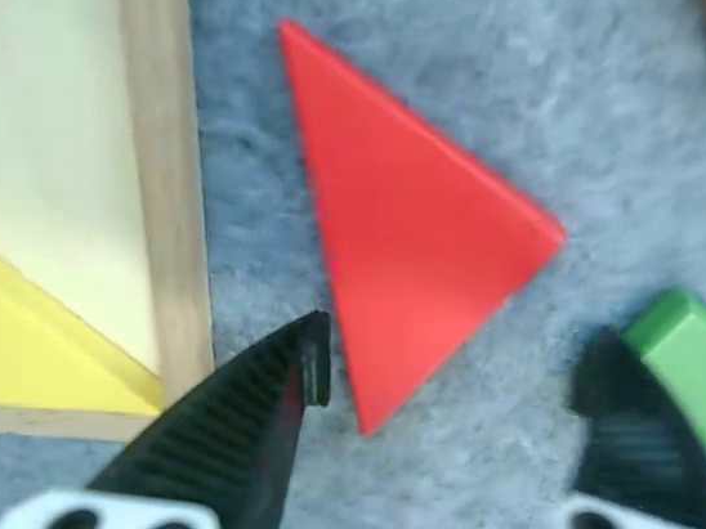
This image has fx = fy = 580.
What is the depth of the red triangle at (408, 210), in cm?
11.3
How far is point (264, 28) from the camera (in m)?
0.108
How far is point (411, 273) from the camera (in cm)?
11.9
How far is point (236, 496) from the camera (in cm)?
7.8
